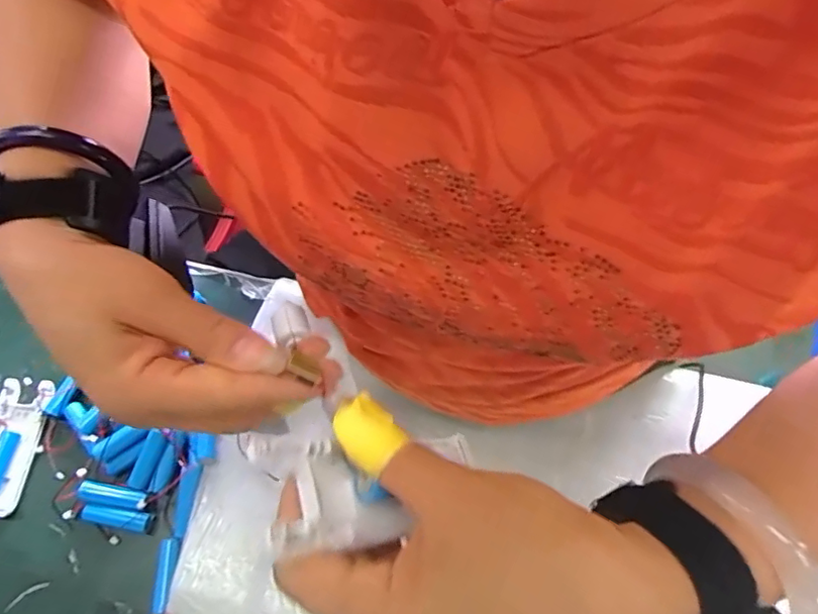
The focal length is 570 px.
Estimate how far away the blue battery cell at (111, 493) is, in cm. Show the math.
Endpoints: (76, 490), (146, 503)
Physical span: about 5.3 cm
Span in the image = sqrt((146 - 76)^2 + (503 - 490)^2) = 71 px
Distance from the camera = focal length * physical span / span in the image = 570 * 5.3 / 71 = 42.5 cm
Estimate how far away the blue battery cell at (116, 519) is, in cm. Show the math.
Endpoints: (79, 513), (153, 524)
Physical span: about 5.5 cm
Span in the image = sqrt((153 - 79)^2 + (524 - 513)^2) = 75 px
Distance from the camera = focal length * physical span / span in the image = 570 * 5.5 / 75 = 41.8 cm
